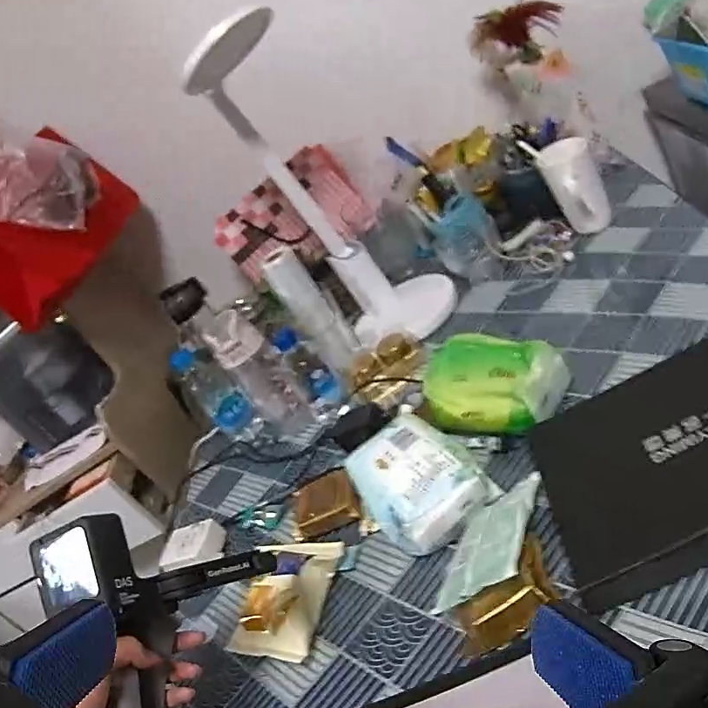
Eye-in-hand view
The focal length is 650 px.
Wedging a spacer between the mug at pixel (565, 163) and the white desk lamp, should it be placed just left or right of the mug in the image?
left
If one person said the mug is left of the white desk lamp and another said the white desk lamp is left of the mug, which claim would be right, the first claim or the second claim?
the second claim
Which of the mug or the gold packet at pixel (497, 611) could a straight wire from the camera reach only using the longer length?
the mug
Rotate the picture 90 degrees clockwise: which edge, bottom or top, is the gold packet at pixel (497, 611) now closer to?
bottom
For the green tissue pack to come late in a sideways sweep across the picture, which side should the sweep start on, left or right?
left
